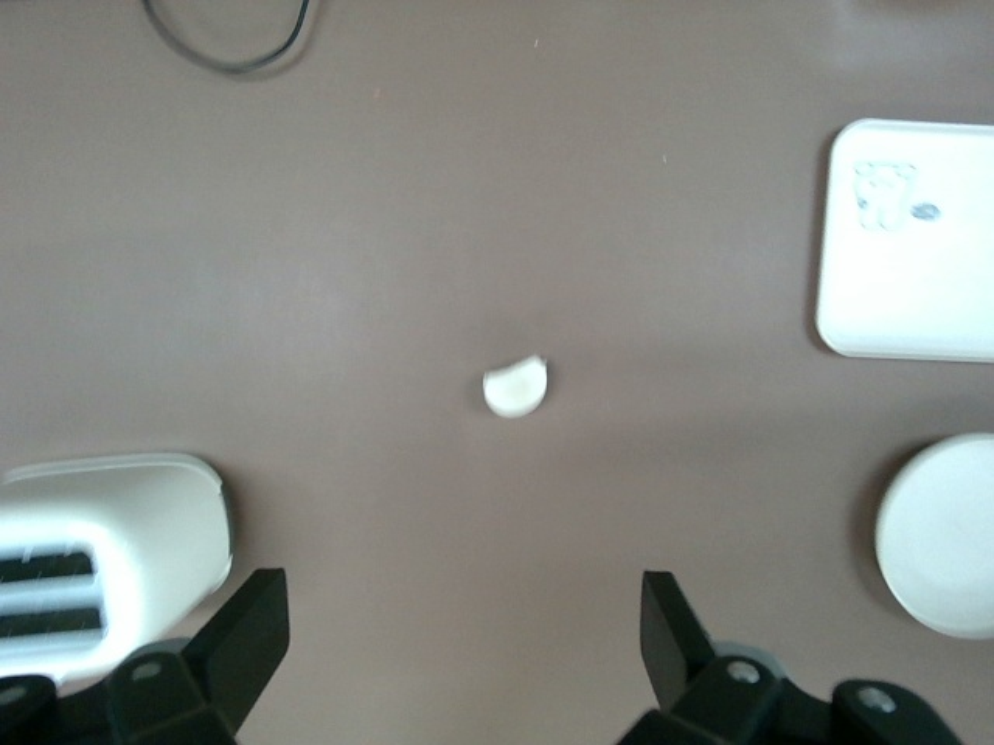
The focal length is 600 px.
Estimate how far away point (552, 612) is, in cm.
60.6
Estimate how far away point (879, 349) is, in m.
0.591
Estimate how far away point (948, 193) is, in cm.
58.0
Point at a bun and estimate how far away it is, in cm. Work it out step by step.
Position in the image: (517, 387)
Endpoints: (486, 401), (548, 377)
Apparent size = √((548 - 486)² + (401 - 377)²) = 66 px
True size ≈ 6.3 cm
Distance from the camera = focal length · true size / apparent size = 600 · 6.3 / 66 = 57.3 cm
